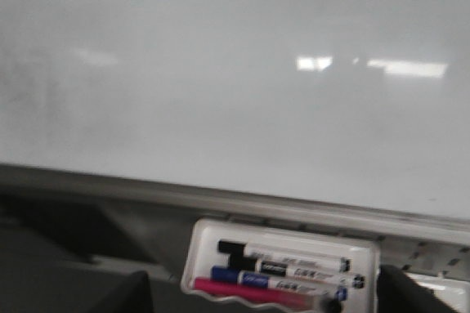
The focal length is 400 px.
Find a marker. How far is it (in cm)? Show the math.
Position in the image: (271, 253)
Edge pixels: (218, 245), (350, 266)
Apparent span = √((350 - 218)² + (266 - 245)²) = 134 px
Real span ≈ 14.4 cm
Depth = focal length · real span / apparent span = 400 · 14.4 / 134 = 43.0 cm
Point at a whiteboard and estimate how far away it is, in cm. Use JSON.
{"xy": [369, 104], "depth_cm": 25.5}
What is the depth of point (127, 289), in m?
0.099
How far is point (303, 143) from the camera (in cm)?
27.3
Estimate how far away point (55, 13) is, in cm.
27.3
